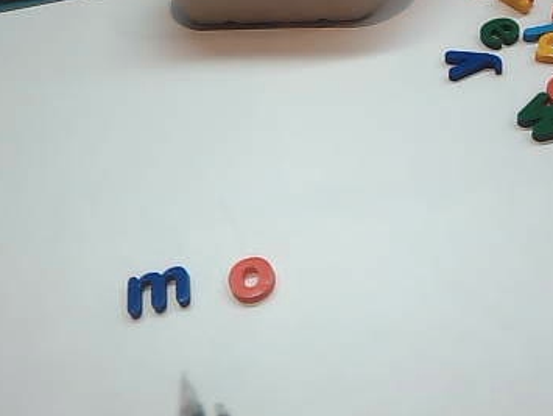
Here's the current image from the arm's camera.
(1) Which is further off, pixel (215, 190) or pixel (21, 44)? Answer in a sentence.
Solution: Of the pair pixel (215, 190) and pixel (21, 44), the one farther out is pixel (21, 44).
(2) Would you say pixel (237, 92) is behind pixel (304, 390), depth-wise, from the camera's view? (Y/N)
Solution: Y.
(3) Tell me the distance from the viewpoint to pixel (242, 200). Answer in a sentence.
Solution: Relative to the camera, pixel (242, 200) sits at a depth of 0.411m.
(4) How far from pixel (296, 256) is pixel (215, 190)? Answer in a sentence.
Solution: From pixel (215, 190) to pixel (296, 256) it is 0.071m.
(5) Estimate the extra distance from the camera to pixel (343, 24) compared with pixel (296, 256). Answer in a sentence.
Solution: Seen from the camera, pixel (343, 24) lies further off than pixel (296, 256) by about 0.106m.
